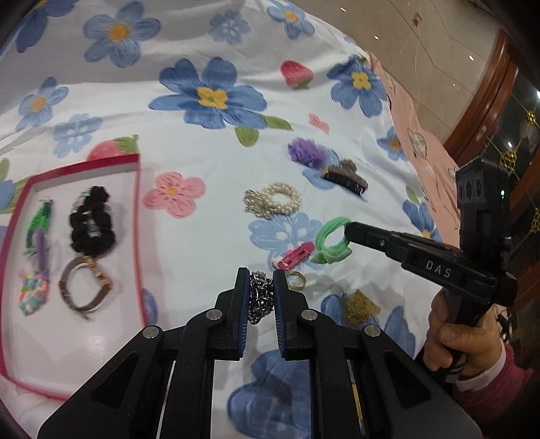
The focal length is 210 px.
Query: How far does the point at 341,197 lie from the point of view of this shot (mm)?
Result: 346 millimetres.
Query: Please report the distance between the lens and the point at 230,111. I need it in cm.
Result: 41.3 centimetres.
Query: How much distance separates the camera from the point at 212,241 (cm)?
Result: 22.5 centimetres.
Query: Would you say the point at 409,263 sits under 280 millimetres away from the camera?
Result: Yes.
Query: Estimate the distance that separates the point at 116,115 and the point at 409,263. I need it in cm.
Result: 46.7 centimetres.
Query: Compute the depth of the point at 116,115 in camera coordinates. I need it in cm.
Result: 28.2 centimetres.
